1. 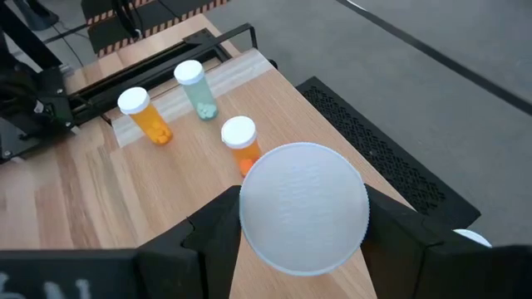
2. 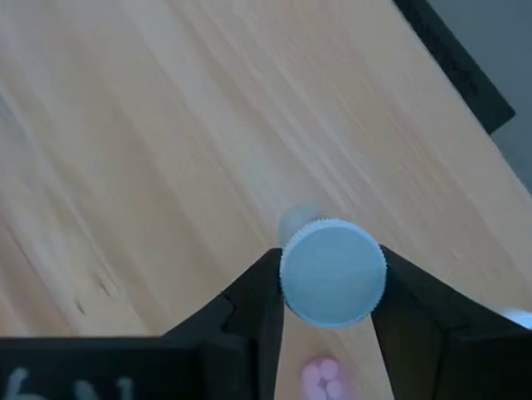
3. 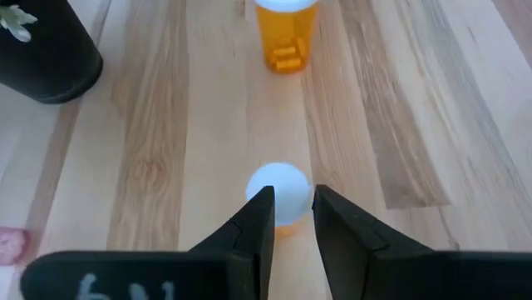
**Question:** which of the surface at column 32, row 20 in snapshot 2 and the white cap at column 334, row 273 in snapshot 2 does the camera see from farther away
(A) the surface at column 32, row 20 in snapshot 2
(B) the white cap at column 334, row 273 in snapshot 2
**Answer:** A

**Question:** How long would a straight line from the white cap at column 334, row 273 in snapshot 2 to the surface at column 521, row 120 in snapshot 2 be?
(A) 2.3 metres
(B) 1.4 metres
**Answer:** B

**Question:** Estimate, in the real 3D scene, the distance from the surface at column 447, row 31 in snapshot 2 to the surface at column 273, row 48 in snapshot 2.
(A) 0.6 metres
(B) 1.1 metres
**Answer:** A

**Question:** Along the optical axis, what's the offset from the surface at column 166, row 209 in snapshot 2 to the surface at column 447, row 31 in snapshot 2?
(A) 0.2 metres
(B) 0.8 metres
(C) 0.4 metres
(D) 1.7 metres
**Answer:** C

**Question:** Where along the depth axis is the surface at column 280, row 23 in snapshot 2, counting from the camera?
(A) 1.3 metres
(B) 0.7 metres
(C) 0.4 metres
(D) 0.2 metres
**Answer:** D

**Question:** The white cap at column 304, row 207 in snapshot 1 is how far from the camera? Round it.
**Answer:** 0.1 metres

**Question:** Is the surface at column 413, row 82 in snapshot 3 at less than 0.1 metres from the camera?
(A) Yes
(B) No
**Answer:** B

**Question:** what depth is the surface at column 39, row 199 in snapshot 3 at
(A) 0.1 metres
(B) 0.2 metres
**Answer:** B

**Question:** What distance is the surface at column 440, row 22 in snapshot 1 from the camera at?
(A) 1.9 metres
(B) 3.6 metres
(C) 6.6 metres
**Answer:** A

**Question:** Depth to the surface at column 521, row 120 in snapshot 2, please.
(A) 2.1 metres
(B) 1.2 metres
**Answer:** B

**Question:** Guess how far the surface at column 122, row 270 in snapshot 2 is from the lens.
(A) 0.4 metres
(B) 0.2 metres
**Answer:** B

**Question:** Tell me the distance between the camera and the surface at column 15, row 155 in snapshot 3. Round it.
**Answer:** 0.2 metres

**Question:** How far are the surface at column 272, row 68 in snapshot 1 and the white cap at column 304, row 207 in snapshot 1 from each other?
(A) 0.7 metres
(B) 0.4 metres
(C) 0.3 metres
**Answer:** C

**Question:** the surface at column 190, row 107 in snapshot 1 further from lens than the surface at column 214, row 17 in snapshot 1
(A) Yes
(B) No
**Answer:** B

